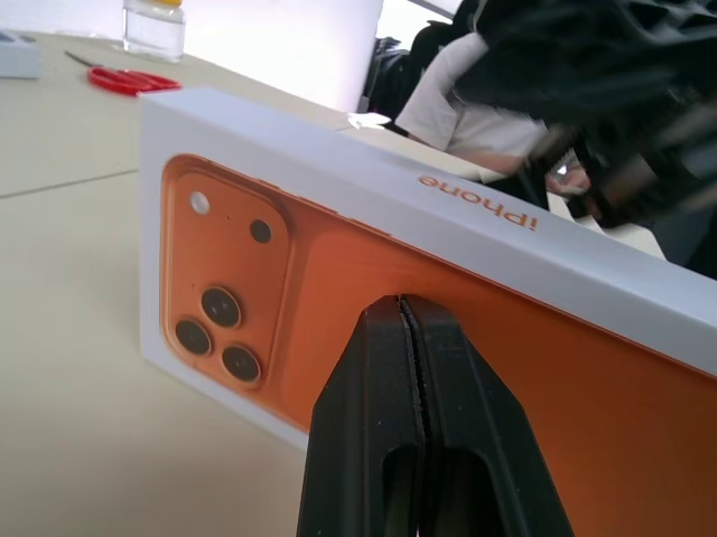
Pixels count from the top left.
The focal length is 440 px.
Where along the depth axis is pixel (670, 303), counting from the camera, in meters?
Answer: 0.089 meters
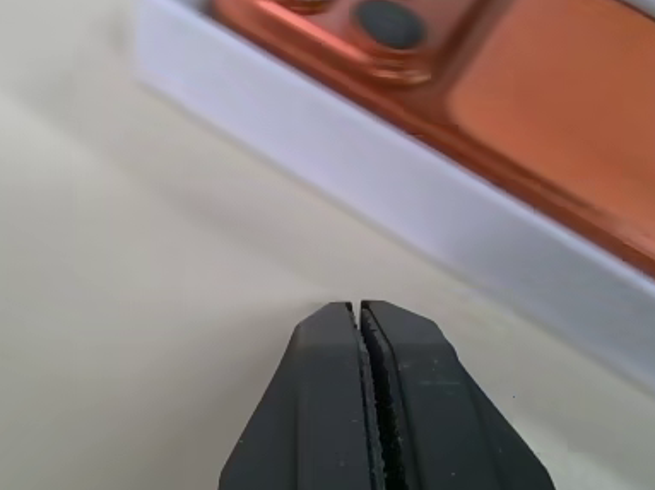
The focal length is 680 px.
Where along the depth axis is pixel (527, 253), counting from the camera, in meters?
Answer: 0.111 meters
